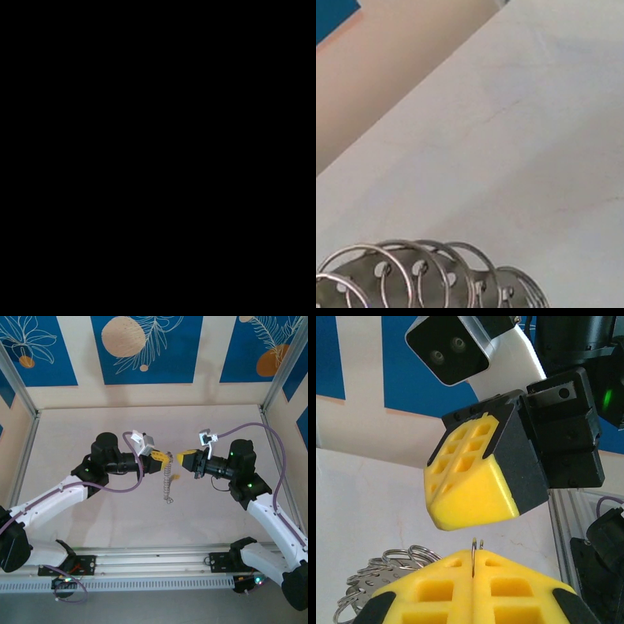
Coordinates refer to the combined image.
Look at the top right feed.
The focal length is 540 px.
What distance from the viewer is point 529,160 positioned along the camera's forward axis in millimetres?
585

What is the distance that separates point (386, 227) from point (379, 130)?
209 mm

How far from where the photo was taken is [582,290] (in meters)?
0.45

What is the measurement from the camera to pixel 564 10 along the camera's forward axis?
77.8 cm

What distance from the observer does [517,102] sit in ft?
2.20

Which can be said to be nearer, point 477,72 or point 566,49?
point 566,49

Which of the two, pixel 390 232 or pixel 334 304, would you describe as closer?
pixel 334 304

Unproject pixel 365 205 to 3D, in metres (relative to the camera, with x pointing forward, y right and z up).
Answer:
(0.655, -0.129, -0.064)

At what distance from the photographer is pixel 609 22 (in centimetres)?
70.3

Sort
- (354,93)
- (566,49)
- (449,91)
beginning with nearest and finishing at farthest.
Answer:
(566,49) → (449,91) → (354,93)

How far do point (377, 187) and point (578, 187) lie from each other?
259mm

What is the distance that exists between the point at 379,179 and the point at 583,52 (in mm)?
292

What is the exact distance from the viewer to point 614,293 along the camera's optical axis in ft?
1.42

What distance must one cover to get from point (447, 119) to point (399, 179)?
108mm

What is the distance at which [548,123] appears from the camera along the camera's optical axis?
0.61 m

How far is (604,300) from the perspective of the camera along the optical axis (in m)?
0.43

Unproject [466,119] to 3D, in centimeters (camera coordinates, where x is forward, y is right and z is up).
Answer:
(69.4, -0.6, 4.4)

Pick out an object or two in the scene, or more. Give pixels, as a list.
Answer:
- rings [429, 278]
